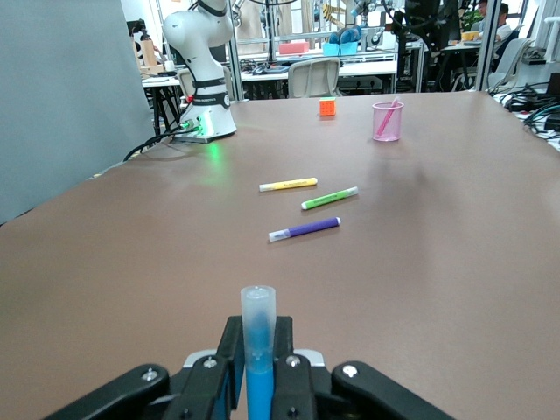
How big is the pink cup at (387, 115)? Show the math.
True size ~ 11.8 cm
Edge pixels: (387, 101), (387, 141)
Size in the image = 141 - 101 = 40 px
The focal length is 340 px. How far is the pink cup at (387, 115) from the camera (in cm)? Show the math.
Depth = focal length * true size / size in the image = 340 * 11.8 / 40 = 100.3 cm
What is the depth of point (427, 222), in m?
0.59
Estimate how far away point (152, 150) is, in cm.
114.1
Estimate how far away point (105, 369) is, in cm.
38.1
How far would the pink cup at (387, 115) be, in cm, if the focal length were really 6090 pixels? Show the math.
Depth = focal length * true size / size in the image = 6090 * 11.8 / 40 = 1796.5 cm
